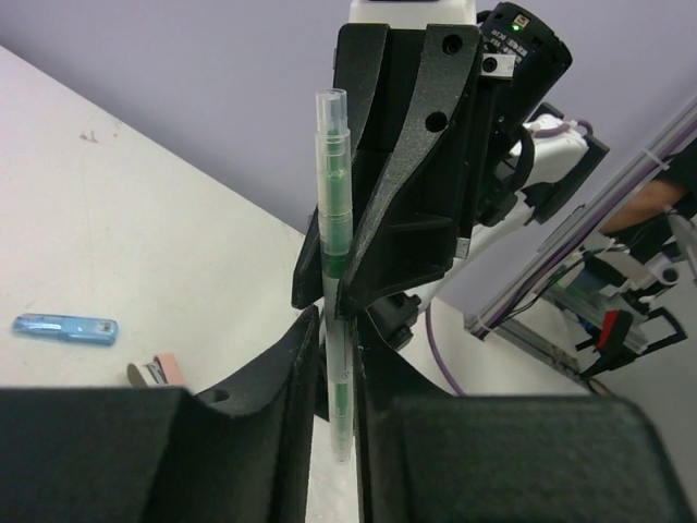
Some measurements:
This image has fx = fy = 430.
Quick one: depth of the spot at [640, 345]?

128.6 centimetres

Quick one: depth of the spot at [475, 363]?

75.6 centimetres

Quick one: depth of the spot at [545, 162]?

41.0 centimetres

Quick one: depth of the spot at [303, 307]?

13.0 centimetres

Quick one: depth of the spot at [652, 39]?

56.8 centimetres

